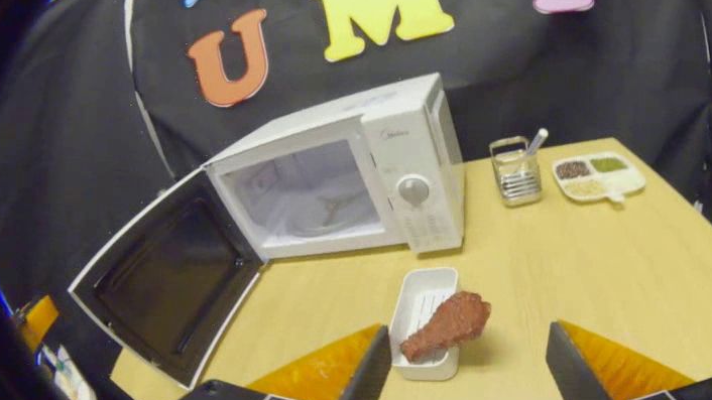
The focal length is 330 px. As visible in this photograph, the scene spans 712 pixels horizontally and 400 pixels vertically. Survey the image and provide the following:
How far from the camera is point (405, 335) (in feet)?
1.133

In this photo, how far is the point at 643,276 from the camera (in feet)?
0.888

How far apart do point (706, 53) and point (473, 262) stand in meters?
0.961

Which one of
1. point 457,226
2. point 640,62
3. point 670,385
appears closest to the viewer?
point 670,385

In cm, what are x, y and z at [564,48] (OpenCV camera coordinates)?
(48.8, -45.1, 60.5)

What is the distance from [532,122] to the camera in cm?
73.6

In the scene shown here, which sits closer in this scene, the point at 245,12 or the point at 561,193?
the point at 561,193

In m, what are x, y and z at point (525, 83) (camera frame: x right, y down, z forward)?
(0.412, -0.350, 0.693)

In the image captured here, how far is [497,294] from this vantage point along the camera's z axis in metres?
0.370

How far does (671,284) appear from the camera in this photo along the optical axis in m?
0.234

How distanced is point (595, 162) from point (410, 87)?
1.359 ft

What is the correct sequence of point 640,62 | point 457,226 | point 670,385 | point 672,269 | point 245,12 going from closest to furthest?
point 670,385 → point 672,269 → point 457,226 → point 640,62 → point 245,12

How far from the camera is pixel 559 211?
47.0cm

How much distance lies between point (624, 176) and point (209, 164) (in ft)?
2.560

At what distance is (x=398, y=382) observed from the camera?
0.308m

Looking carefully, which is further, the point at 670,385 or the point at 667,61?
the point at 667,61

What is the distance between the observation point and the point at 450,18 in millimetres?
693

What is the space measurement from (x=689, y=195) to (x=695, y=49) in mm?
562

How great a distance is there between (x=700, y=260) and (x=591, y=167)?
33.7 centimetres

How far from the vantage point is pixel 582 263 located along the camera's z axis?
0.347 m

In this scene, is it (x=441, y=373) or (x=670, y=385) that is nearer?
(x=670, y=385)

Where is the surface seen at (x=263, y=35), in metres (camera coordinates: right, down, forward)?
(-0.328, -0.552, 0.843)

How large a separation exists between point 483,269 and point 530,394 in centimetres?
22.7
